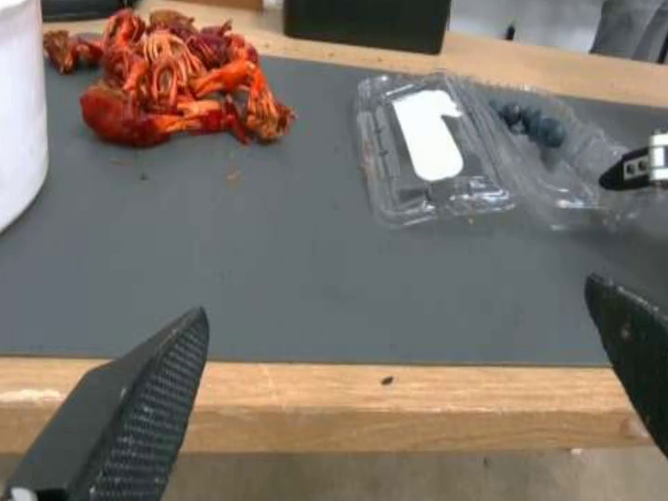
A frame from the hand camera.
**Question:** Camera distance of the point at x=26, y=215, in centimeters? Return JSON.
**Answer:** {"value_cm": 26.0}

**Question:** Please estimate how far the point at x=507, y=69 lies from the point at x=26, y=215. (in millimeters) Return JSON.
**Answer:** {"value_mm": 601}

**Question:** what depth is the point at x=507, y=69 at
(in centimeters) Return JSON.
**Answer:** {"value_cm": 64.8}

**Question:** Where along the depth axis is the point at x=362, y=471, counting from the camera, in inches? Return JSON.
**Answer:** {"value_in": 42.1}

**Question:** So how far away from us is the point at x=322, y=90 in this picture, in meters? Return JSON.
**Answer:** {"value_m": 0.474}

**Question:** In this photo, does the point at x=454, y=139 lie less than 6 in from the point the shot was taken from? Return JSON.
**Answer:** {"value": false}

